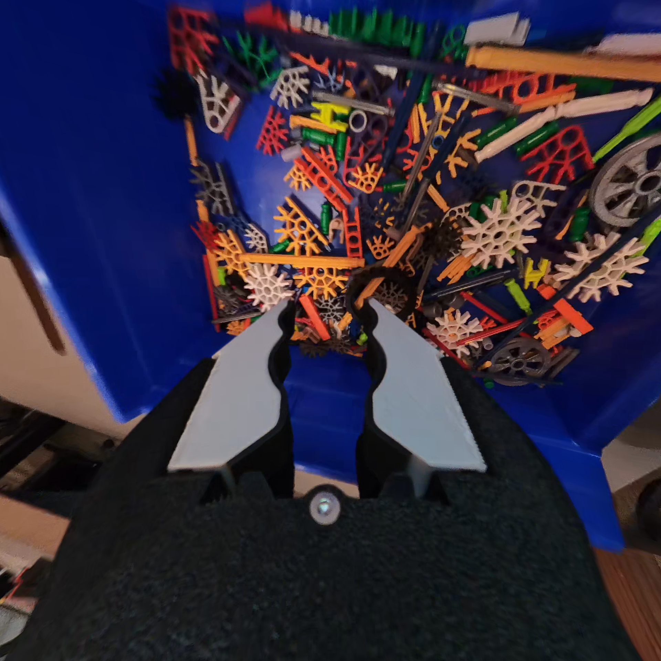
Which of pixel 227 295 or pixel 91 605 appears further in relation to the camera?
pixel 227 295

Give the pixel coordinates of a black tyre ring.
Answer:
(385,283)

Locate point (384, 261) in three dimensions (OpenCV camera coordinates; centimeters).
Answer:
(3.4, -4.4, 17.5)

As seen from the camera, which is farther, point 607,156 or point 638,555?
point 638,555

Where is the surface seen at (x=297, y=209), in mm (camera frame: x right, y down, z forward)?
(-20, -75, 170)

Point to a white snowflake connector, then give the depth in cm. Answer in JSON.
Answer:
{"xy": [268, 287], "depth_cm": 19.6}

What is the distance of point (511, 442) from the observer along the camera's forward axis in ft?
0.22

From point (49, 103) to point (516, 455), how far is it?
7.54 inches

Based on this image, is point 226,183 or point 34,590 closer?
point 226,183

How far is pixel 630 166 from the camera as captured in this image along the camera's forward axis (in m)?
0.12

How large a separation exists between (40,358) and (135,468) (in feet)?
1.37

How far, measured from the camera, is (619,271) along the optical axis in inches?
5.75

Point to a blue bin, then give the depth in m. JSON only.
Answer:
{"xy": [107, 178], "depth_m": 0.129}

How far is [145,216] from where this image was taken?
15.0 centimetres

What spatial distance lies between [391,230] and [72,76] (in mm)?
154

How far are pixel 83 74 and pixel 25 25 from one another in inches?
0.71

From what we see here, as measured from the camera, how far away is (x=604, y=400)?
157 millimetres

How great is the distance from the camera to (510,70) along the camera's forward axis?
115 mm

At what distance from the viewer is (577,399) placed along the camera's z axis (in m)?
0.17

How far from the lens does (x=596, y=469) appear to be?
0.531 feet
